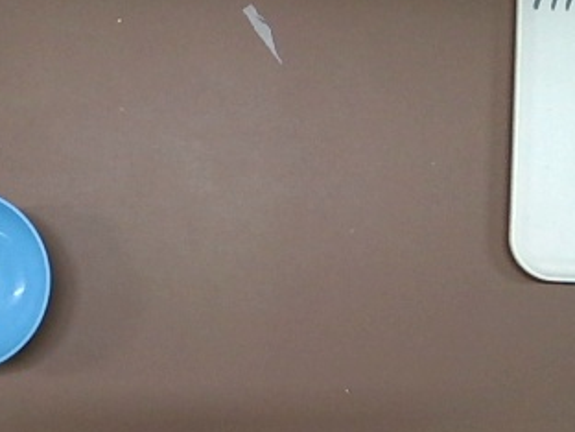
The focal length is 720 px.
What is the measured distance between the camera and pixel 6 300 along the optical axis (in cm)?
52.9

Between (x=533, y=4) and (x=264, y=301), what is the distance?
32.0 centimetres

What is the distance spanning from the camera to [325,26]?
0.587 metres

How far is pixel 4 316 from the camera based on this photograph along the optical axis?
526 millimetres

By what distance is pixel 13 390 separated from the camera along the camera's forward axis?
534mm

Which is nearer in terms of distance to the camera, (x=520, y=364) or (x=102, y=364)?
(x=102, y=364)

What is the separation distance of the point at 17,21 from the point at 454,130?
0.360 metres

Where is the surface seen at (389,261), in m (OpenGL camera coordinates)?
(0.079, -0.036, -0.579)

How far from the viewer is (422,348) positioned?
577 millimetres

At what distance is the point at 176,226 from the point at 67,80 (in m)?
0.146

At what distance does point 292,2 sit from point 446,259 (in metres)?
0.238

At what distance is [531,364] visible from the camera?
587 mm

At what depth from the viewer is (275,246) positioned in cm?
56.9

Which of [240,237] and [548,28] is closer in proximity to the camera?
[240,237]

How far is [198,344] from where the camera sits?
0.555 meters

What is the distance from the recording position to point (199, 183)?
56.5 centimetres

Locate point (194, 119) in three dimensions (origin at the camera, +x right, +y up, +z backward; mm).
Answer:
(-75, 77, -568)

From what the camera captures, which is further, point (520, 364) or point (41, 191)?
point (520, 364)

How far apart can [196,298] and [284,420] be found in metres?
0.118

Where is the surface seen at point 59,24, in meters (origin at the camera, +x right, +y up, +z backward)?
(-0.183, 0.154, -0.560)

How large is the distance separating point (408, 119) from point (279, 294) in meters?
0.173
